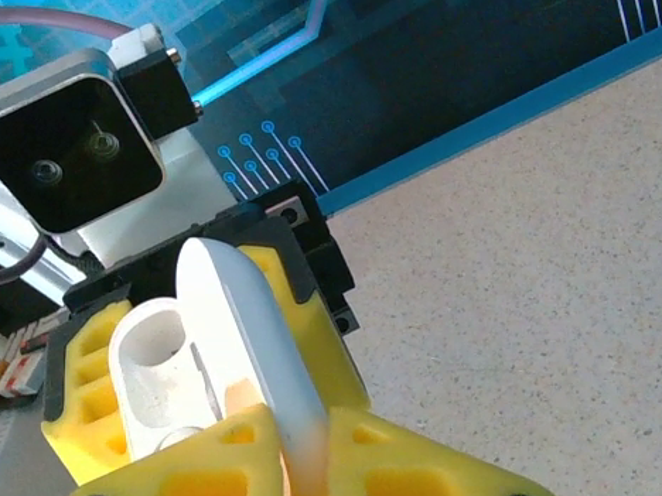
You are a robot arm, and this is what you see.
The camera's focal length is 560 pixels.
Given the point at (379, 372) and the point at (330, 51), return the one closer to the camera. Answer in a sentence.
The nearer one is the point at (379, 372).
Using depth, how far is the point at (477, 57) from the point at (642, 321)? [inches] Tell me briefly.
15.4in or so.
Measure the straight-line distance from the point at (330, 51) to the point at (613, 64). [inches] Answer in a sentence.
The distance is about 13.5in.
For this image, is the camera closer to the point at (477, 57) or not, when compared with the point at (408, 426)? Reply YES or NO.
NO.
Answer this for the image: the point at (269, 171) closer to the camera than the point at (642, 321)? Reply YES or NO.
NO.
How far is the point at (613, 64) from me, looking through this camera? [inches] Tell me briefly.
Approximately 26.9in.
